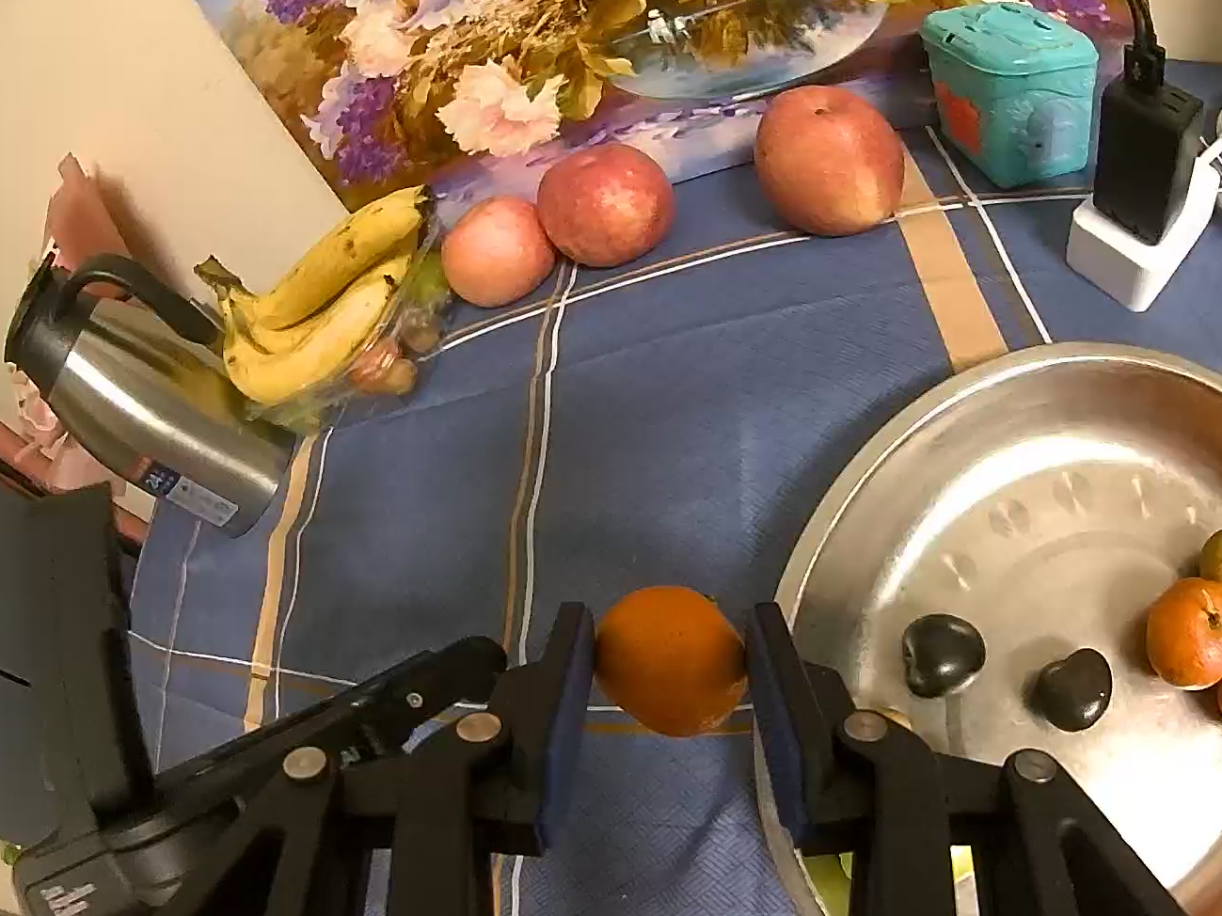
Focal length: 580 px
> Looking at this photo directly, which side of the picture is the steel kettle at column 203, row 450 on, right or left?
left
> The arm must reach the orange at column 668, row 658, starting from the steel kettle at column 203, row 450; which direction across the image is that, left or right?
right
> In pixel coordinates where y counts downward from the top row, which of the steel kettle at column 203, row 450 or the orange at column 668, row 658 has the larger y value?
the orange
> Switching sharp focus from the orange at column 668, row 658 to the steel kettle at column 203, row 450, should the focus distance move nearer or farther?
farther
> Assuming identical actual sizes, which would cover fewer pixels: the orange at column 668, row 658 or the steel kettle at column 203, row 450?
the steel kettle
